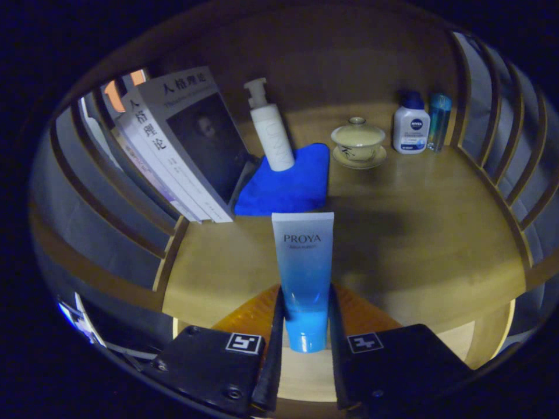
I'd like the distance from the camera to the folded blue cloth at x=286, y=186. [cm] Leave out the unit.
25.4

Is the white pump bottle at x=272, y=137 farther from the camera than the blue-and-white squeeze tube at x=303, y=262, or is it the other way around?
white pump bottle

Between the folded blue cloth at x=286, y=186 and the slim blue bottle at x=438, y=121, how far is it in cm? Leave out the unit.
29.0

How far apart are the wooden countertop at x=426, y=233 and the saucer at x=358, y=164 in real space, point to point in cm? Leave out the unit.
14.3

